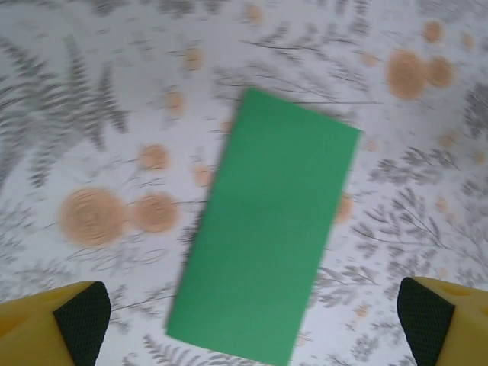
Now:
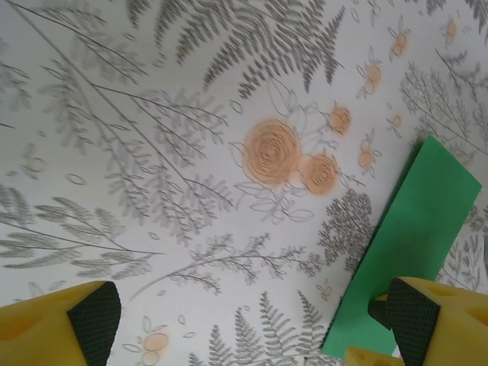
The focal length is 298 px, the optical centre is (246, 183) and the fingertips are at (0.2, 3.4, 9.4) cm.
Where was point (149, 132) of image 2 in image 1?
out of view
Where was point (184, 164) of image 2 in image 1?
[9, 261]
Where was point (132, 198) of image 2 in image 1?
out of view
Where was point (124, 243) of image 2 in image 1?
out of view
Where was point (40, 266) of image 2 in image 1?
out of view
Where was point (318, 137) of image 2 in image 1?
[135, 183]
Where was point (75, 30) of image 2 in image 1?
out of view
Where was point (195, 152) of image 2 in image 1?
[15, 247]
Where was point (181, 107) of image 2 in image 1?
out of view
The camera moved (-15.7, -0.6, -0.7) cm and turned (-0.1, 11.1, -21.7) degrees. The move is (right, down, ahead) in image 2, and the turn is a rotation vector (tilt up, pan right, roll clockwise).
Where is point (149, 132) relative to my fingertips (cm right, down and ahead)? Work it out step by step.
Match in image 1: out of view, so can't triangulate
Depth ≈ 15.0 cm
Right of the camera = (x − centre x) × depth ÷ focal length = (149 − 246) × 15.0 ÷ 298 = -4.9 cm
Down from the camera = (y − centre y) × depth ÷ focal length = (132 − 183) × 15.0 ÷ 298 = -2.6 cm
Offset = (right, down, depth) − fingertips = (-4.9, -2.6, 15.0) − (0.2, 3.4, 9.4) = (-5.1, -6.0, 5.6) cm
If I closed now, would that point be between the fingertips? no
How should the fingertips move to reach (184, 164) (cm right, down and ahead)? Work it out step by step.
Match in image 1: (9, 261)
Lens distortion: small
Corrected for the turn = (9, 261) rotated by (0.1, -11.1, 21.7) degrees = (-119, 152)
Disparity in x = -119 − 184 = -303 px
Pixels from centre = -119 − 246 = -365 px
Depth = (focal length × move right − pixels from centre × move ahead) ÷ disparity = (298 × (-15.7) − (-365) × (-0.7)) ÷ (-303) = (-4678.6 − 255.5) ÷ (-303) = -4934.1 ÷ (-303) = 16.3 cm
Right of the camera = (x − centre x) × depth ÷ focal length = (184 − 246) × 16.3 ÷ 298 = -3.4 cm
Down from the camera = (y − centre y) × depth ÷ focal length = (164 − 183) × 16.3 ÷ 298 = -1.0 cm
Offset = (right, down, depth) − fingertips = (-3.4, -1.0, 16.3) − (0.2, 3.4, 9.4) = (-3.6, -4.4, 6.9) cm
If I closed now, would that point be between the fingertips? no
